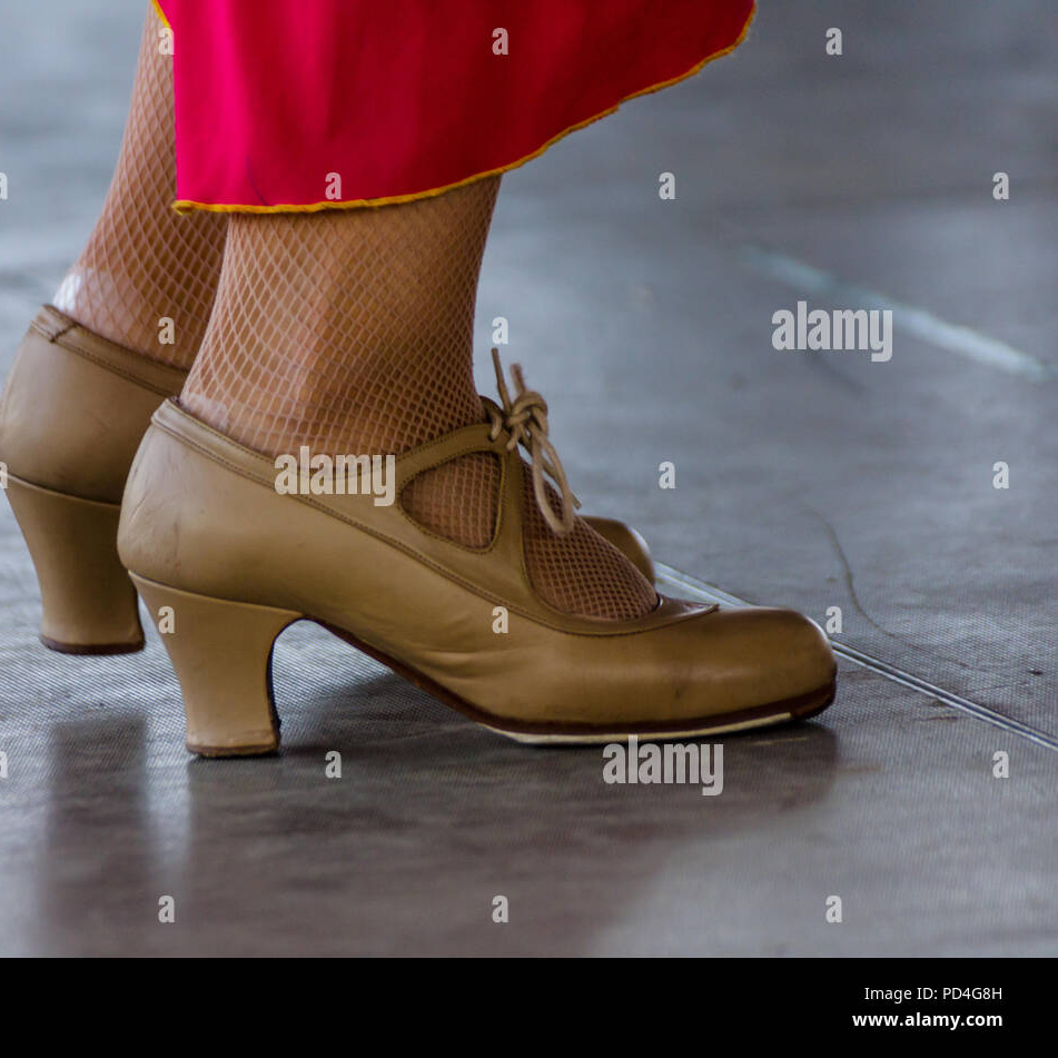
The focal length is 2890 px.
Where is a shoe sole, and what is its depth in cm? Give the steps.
Position in the image: (603, 730)
Endpoints: (316, 622), (824, 709)
Size in pixels = sqrt((824 - 316)**2 + (709 - 622)**2) = 515 px
Real size ~ 17.0 cm
Distance = focal length * real size / size in pixels = 2890 * 17.0 / 515 = 95.4 cm
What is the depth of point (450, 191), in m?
0.931
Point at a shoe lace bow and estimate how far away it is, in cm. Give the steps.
Position in the image: (535, 443)
Endpoints: (492, 350), (570, 531)
Size in pixels = sqrt((570 - 492)**2 + (531 - 350)**2) = 197 px
Real size ~ 6.6 cm
Distance = focal length * real size / size in pixels = 2890 * 6.6 / 197 = 96.8 cm
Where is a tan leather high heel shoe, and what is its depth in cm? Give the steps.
Position in the image: (425, 604)
Endpoints: (118, 535), (830, 691)
Size in pixels = sqrt((830 - 118)**2 + (691 - 535)**2) = 729 px
Real size ~ 23.9 cm
Distance = focal length * real size / size in pixels = 2890 * 23.9 / 729 = 94.7 cm
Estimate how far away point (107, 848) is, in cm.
88.1
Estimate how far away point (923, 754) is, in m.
0.934
